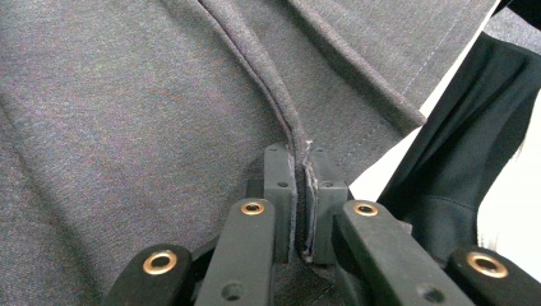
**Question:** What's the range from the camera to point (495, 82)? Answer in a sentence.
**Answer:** Point (495, 82) lies at roughly 23.9 cm from the camera.

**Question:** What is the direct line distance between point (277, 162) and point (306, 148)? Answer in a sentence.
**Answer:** The distance from point (277, 162) to point (306, 148) is 2.7 cm.

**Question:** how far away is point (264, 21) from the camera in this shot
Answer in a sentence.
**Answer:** From the lens, point (264, 21) is about 16.6 cm away.

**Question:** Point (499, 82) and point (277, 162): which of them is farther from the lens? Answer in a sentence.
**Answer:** Between point (499, 82) and point (277, 162), the object deeper in the scene is point (499, 82).

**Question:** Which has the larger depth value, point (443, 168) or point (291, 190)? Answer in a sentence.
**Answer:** Comparing point (443, 168) with point (291, 190), the object at greater depth is point (443, 168).

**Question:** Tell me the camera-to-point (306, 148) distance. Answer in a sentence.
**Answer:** In camera coordinates, point (306, 148) has a depth of 12.1 cm.

